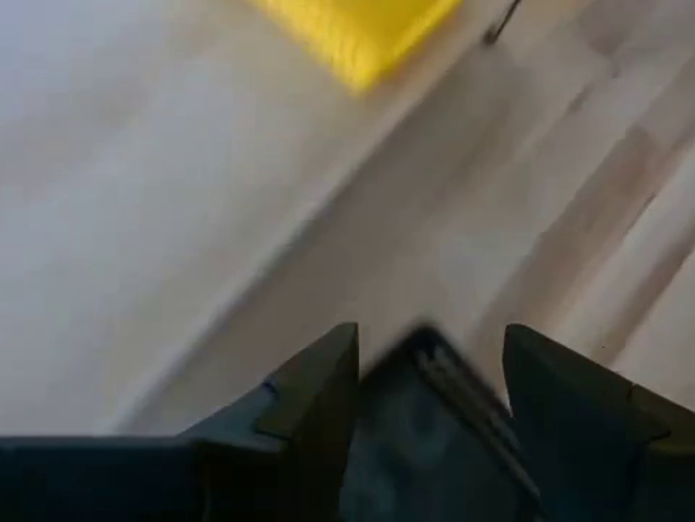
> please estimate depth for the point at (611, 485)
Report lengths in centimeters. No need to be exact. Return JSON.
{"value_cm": 6}
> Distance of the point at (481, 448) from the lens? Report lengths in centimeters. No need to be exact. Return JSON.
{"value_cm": 26}
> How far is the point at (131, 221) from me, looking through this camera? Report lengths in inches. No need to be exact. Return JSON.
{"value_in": 9}
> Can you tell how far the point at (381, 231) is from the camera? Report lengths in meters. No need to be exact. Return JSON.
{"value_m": 0.28}
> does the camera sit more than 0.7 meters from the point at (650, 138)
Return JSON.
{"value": false}
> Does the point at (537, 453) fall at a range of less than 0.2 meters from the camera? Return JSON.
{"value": true}
